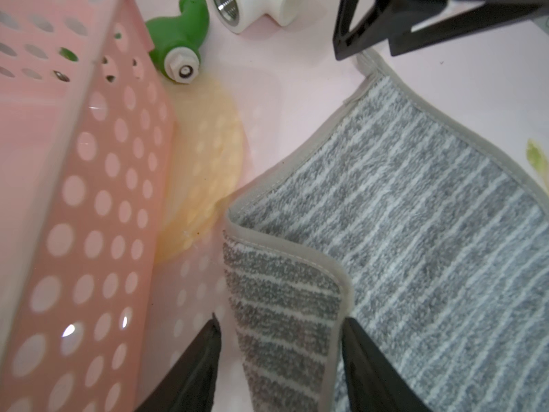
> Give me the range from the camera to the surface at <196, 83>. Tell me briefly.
Approximately 16.5 cm.
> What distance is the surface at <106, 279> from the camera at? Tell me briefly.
Estimated at 9.4 cm.
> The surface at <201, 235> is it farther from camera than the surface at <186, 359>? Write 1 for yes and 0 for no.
1
